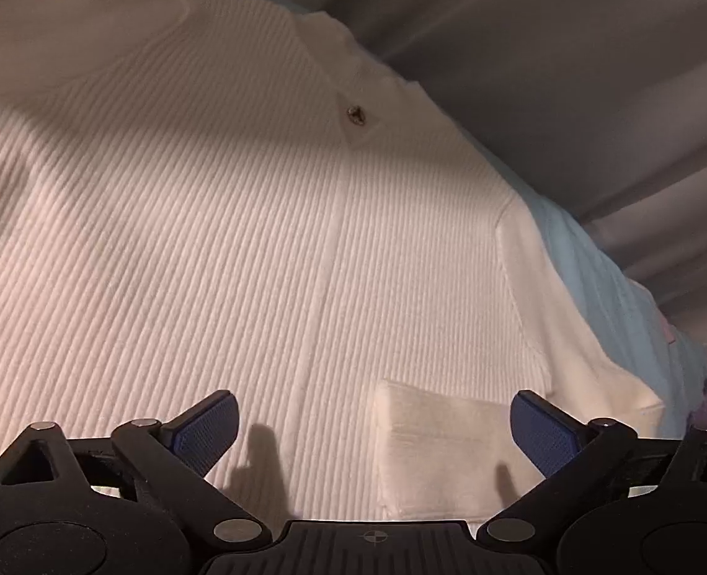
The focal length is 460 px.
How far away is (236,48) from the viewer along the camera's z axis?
0.277m

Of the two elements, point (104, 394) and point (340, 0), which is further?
point (340, 0)

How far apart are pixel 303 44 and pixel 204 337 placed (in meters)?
0.243

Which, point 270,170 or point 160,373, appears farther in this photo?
point 270,170

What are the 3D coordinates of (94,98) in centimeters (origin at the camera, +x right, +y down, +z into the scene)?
(-13.4, -9.6, 19.8)

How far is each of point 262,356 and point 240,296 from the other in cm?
2.9

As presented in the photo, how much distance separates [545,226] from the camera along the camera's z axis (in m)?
0.439

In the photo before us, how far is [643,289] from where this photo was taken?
1.673 feet

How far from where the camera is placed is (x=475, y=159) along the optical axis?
0.388 metres

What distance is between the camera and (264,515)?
0.167 m

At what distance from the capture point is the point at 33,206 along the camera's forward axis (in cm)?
15.5

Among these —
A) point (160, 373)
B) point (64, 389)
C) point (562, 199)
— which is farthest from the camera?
point (562, 199)

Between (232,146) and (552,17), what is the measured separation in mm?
360

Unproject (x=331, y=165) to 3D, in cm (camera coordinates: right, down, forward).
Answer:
(-1.4, -7.6, 28.2)

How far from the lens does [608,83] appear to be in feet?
1.386

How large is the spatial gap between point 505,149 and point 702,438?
0.518 meters

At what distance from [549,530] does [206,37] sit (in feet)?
1.037

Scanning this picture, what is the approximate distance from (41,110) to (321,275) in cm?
16.7

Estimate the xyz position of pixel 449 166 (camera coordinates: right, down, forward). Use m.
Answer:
(0.078, -0.099, 0.364)

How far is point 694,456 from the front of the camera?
0.229 ft

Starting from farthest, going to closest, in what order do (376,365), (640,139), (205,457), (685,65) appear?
1. (640,139)
2. (685,65)
3. (376,365)
4. (205,457)

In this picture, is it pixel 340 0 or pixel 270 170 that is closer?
pixel 270 170

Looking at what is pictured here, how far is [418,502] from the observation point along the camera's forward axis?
0.210m
